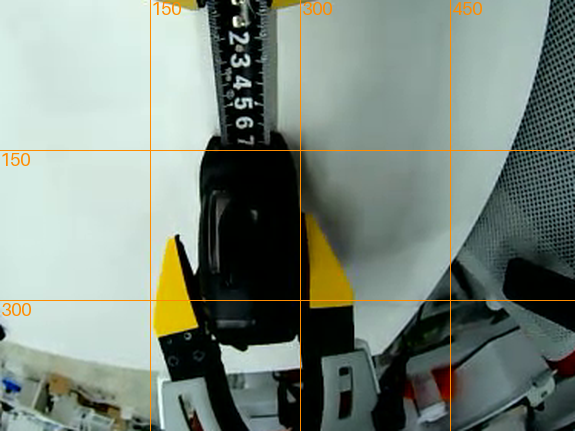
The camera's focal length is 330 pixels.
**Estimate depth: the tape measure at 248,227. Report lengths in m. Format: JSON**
{"value_m": 0.137}

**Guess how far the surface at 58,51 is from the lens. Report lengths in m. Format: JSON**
{"value_m": 0.107}

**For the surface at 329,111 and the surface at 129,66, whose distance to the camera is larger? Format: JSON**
{"value": "surface at 329,111"}

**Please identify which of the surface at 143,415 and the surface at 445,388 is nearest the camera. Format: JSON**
{"value": "surface at 445,388"}

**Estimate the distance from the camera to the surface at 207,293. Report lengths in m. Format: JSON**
{"value_m": 0.134}

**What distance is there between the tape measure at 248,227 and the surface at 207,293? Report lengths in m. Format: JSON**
{"value_m": 0.034}

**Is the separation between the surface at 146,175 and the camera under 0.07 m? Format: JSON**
{"value": false}

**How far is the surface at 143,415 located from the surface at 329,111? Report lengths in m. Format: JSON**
{"value_m": 4.867}

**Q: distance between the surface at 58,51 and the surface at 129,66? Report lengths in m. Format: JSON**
{"value_m": 0.037}

